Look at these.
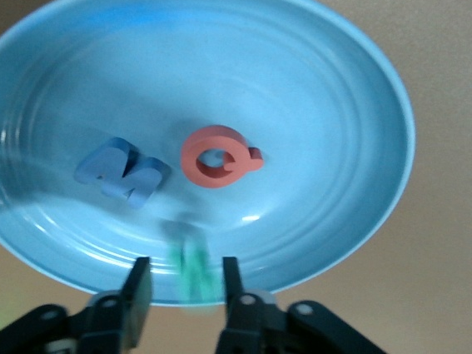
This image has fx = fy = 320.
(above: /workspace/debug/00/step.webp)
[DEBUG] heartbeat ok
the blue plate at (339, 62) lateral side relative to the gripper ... right
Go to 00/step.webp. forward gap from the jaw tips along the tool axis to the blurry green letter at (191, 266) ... 28 mm
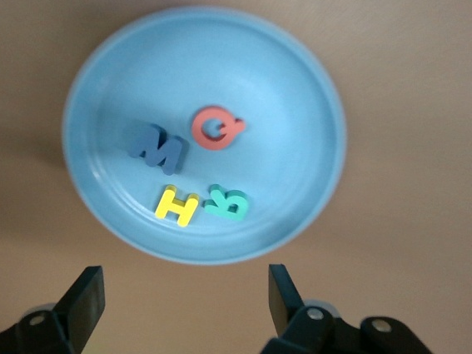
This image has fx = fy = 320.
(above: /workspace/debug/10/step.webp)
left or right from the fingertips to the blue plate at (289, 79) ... right
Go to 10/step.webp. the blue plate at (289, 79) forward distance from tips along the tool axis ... 64 mm
